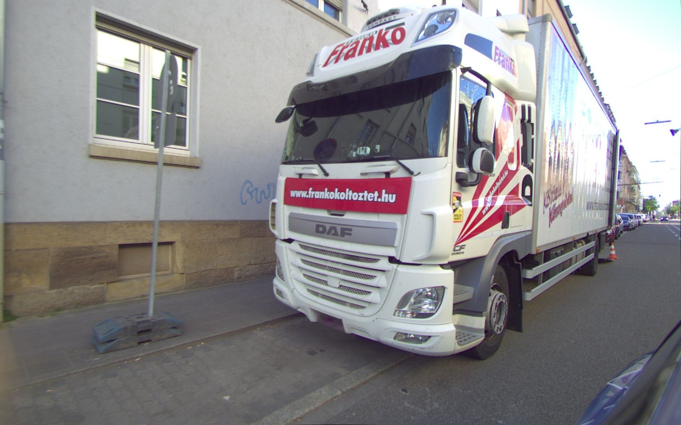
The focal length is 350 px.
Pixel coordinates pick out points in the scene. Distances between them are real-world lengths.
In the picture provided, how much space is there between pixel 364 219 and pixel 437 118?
1.07 m

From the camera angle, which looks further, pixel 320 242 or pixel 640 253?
pixel 640 253

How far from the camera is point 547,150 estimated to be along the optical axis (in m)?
4.51

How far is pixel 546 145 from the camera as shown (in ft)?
14.5

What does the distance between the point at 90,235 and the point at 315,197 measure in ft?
10.7

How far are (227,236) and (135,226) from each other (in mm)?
1475

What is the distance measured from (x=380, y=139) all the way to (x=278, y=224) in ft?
5.60

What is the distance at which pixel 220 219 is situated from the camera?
609 cm

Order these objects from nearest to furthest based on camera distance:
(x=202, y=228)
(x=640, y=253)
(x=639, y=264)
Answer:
(x=202, y=228) → (x=639, y=264) → (x=640, y=253)

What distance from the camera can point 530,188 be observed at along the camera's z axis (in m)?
4.26

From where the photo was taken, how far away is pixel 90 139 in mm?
4751

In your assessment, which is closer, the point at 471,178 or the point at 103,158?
the point at 471,178

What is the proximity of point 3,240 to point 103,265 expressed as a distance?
1076mm

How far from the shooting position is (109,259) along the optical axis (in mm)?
4863

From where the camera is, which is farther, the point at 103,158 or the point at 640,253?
the point at 640,253

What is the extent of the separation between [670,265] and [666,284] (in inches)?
160

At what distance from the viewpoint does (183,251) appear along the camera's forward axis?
5.64m

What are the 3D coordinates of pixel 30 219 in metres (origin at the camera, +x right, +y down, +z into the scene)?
(-3.73, 0.13, 4.29)

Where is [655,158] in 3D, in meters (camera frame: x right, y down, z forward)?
(44.37, -6.64, 48.81)

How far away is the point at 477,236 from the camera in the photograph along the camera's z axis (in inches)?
121

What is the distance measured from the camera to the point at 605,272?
9025 millimetres

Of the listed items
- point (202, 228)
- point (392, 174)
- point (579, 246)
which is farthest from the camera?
point (579, 246)

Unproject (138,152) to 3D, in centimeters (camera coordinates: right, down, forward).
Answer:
(-286, -78, 512)
